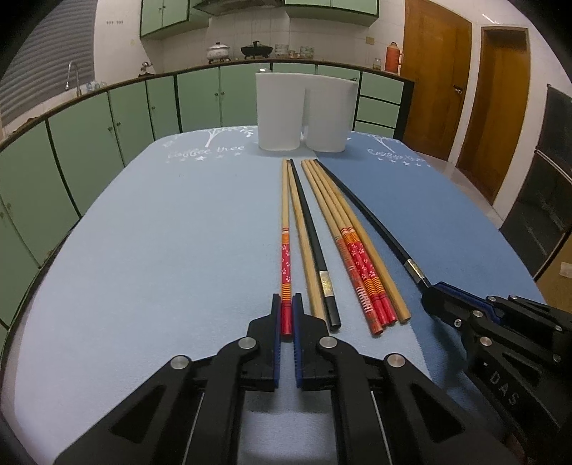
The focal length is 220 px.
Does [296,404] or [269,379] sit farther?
[296,404]

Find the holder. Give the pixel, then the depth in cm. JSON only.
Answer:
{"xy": [304, 111], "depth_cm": 28.2}

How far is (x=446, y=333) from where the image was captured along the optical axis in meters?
0.112

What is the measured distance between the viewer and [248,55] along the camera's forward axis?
1496 millimetres

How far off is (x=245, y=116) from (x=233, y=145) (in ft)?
5.660

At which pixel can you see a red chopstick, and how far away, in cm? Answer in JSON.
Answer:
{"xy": [285, 261], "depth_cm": 15.2}

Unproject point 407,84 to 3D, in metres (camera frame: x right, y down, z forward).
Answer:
(1.009, -1.319, 1.259)

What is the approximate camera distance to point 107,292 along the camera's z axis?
0.408 ft

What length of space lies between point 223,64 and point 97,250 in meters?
2.005

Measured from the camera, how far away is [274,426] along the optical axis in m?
0.078

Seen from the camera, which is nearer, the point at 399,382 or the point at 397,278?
the point at 399,382

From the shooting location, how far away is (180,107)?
1.676 metres

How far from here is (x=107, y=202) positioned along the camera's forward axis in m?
0.212

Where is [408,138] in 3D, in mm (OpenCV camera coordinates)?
(1433, -1227, 2069)

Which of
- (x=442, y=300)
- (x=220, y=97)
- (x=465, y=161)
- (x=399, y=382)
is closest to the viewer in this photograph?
(x=399, y=382)

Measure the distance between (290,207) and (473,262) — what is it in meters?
0.200

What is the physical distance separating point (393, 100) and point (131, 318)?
80.93 inches

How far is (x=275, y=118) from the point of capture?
0.917 feet

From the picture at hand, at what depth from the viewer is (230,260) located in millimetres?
155
